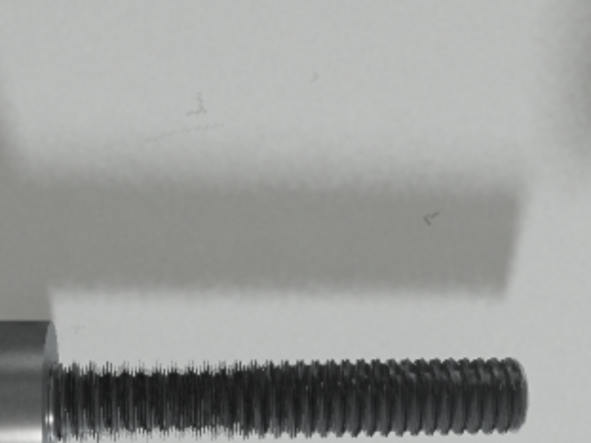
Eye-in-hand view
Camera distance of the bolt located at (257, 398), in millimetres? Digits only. 139
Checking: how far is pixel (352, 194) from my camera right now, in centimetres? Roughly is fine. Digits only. 14
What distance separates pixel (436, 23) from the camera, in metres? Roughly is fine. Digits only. 0.12
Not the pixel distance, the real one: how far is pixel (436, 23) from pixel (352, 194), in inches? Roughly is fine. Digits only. 1
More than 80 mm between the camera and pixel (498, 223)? yes
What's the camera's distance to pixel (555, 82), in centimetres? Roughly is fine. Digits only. 13
